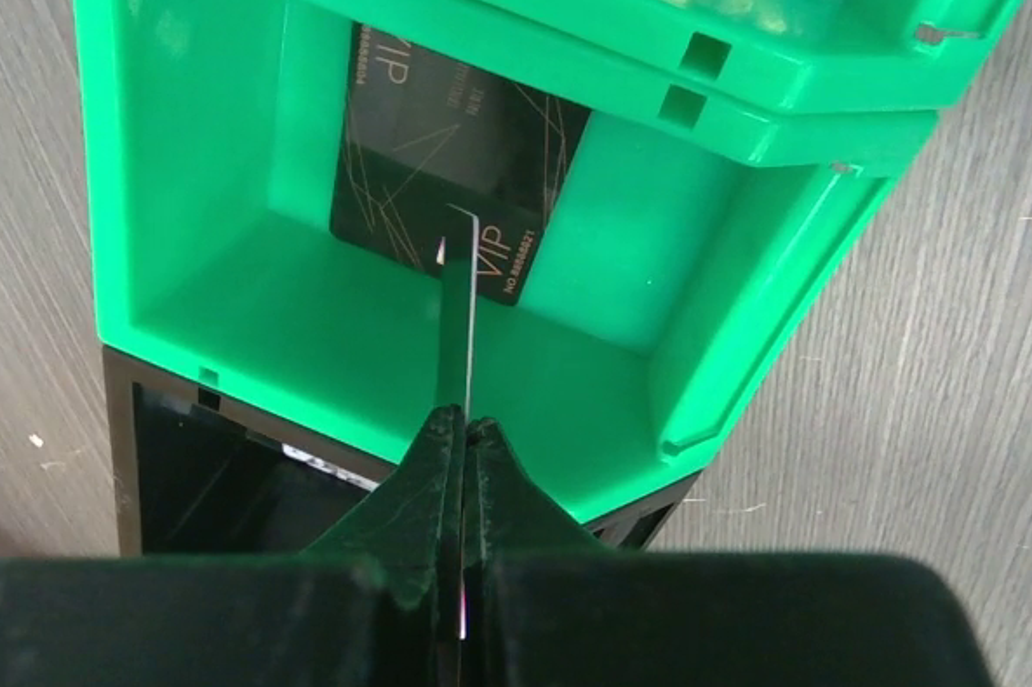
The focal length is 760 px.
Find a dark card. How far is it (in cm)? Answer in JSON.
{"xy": [456, 138], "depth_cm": 22.7}
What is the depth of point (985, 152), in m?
0.193
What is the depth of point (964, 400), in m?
0.234
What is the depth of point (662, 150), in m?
0.213
